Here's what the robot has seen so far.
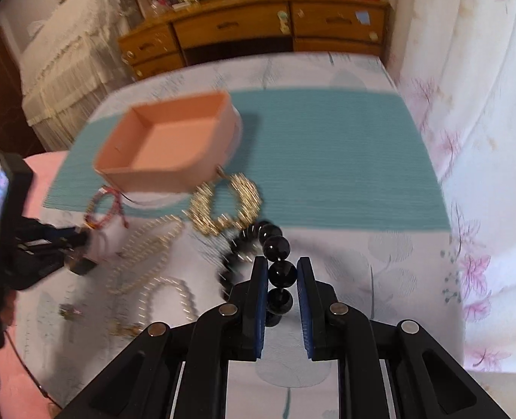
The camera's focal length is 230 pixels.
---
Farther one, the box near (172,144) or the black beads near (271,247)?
The box is the more distant one.

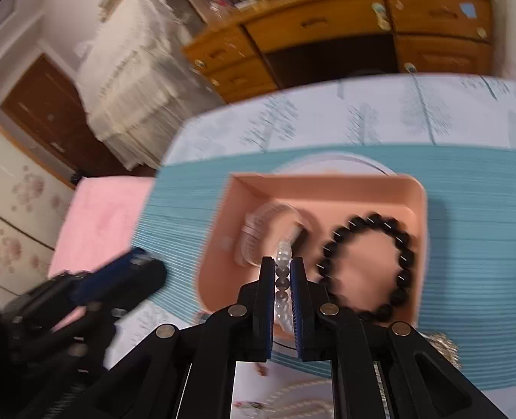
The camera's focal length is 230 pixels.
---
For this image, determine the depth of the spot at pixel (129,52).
I'd say 89.8cm.

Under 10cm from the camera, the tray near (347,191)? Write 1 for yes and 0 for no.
0

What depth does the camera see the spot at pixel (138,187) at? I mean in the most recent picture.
It's 75.4cm away.

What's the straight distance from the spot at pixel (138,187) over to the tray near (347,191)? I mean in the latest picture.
About 76.5cm apart.

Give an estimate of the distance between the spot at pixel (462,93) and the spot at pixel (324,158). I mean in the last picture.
About 21.5cm.

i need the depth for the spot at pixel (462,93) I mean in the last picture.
The spot at pixel (462,93) sits about 17.9cm away.

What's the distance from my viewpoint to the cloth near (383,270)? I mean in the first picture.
The camera is 17.2cm from the cloth near (383,270).

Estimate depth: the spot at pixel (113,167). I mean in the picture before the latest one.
Its depth is about 27.7cm.

